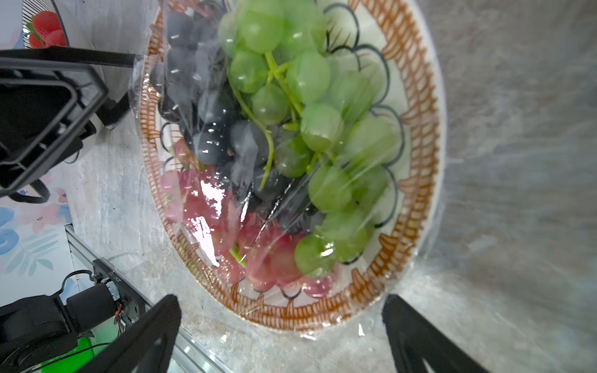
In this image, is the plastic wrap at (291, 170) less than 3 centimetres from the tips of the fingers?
nope
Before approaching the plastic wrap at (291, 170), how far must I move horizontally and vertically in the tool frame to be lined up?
right 0.2 centimetres, then up 5.0 centimetres
